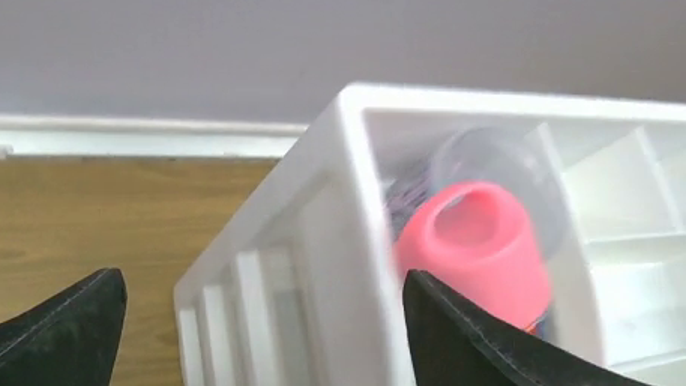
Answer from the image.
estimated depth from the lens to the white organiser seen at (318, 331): 222 mm
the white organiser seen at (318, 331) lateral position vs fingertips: Right: 18 mm
